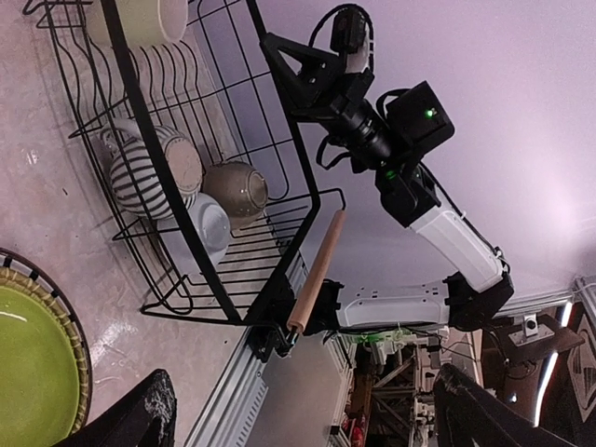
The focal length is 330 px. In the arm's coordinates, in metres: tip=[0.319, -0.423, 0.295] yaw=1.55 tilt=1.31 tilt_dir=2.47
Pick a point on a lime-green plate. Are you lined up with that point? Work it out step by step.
Lime-green plate: pixel (38, 362)
Where the gripper would land if it went straight down: (24, 345)
Error right in the picture ≈ 0.016 m
Error up in the picture ≈ -0.012 m
Picture right, in the arm's axes = (cos(yaw), sin(yaw)) = (cos(1.55), sin(1.55)) = (0.021, 1.000)
Picture up, in the arm's axes = (-sin(yaw), cos(yaw)) = (-1.000, 0.021)
Move = error right · picture right + error up · picture up = 0.016 · (0.021, 1.000) + (-0.012) · (-1.000, 0.021) = (0.012, 0.016) m
Goal = tip + move = (0.319, -0.423) + (0.012, 0.016) = (0.331, -0.407) m
Length of the move = √(0.012² + 0.016²) = 0.02000 m
Lined up (within 0.02 m)? 0.02000 ≥ 0.02, so no
